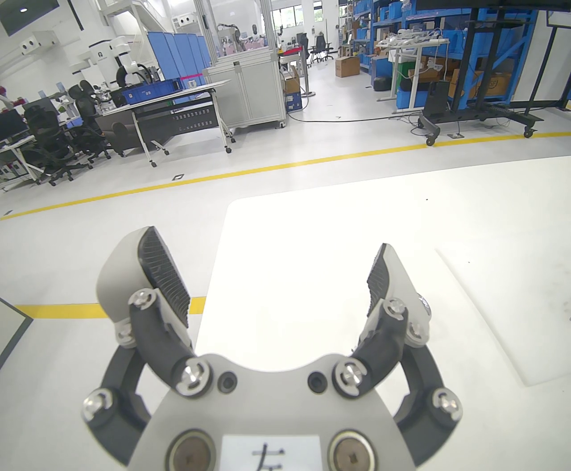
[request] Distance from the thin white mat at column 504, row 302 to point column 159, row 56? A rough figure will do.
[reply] 569cm.
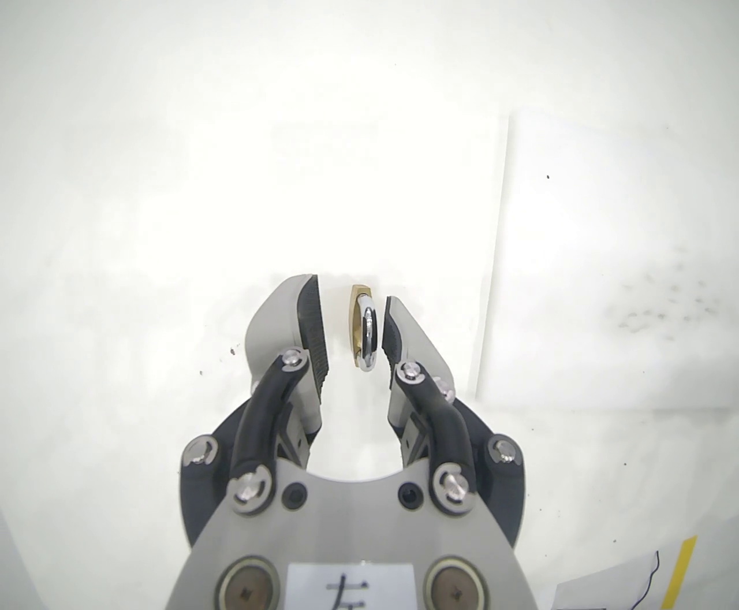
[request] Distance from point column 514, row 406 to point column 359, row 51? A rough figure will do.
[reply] 26cm.
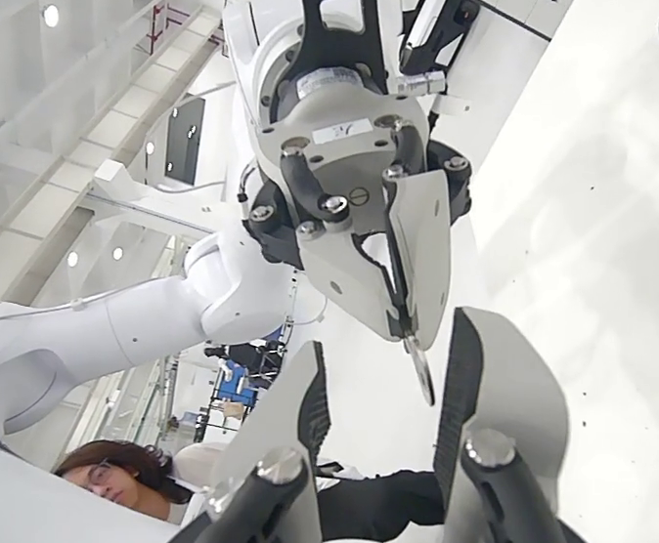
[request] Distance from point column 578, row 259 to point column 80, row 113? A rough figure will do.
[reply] 579cm.
